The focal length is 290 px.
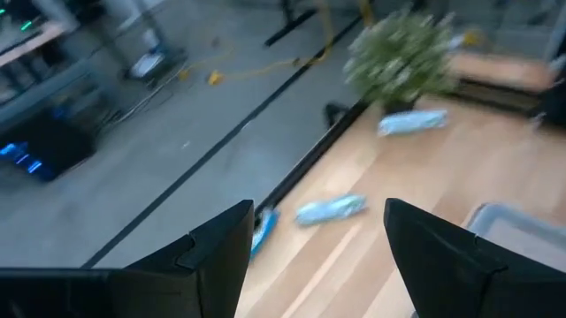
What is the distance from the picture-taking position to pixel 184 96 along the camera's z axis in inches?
109.15

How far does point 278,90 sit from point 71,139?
175.2 cm

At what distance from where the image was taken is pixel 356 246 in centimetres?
48.4

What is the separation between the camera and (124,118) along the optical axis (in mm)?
2770

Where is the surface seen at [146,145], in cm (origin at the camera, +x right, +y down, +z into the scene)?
(-115.6, -13.9, 236.6)

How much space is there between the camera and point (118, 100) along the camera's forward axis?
3.050 metres

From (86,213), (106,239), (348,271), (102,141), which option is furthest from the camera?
(102,141)

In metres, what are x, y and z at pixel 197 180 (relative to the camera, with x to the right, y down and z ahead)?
(-0.591, 0.125, 1.921)

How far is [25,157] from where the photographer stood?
6.926ft

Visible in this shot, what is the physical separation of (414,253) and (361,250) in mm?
419

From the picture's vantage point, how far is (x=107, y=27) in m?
3.173

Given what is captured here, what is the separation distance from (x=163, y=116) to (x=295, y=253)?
2.477 metres

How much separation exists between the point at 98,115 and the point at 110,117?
158mm

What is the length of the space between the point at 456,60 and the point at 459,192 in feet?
1.300

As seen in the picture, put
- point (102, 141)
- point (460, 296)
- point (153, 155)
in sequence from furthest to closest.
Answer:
point (102, 141) > point (153, 155) > point (460, 296)

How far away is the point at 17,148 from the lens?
6.769ft

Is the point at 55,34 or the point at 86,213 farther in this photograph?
the point at 55,34

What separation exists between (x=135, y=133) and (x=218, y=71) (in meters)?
1.036

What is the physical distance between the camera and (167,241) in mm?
1629

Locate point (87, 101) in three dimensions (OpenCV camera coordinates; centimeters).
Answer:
(-207.7, -64.0, 297.9)

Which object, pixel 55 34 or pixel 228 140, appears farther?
pixel 55 34

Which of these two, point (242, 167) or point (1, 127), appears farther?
point (1, 127)

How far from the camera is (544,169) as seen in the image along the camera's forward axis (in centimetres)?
48.5
